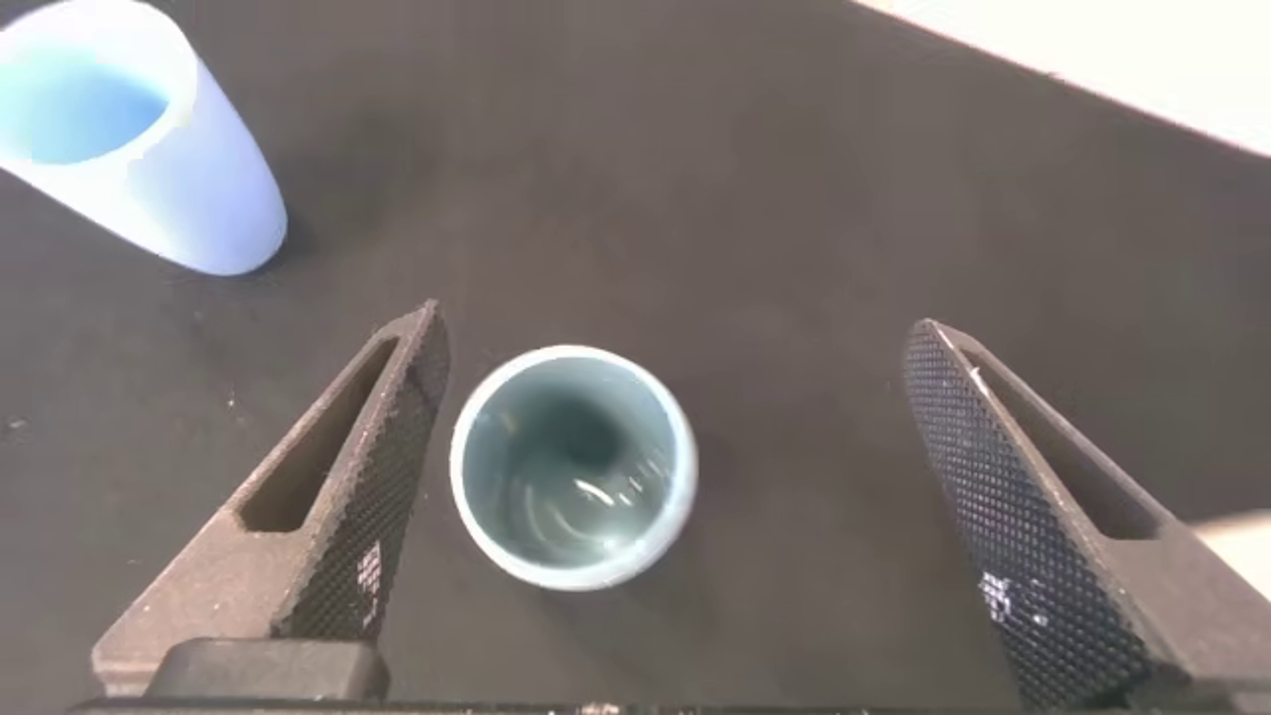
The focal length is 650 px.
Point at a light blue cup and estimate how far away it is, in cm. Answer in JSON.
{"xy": [570, 447], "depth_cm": 28.6}
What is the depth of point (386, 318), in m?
0.315
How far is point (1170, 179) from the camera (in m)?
0.360
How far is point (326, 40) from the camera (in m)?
0.369
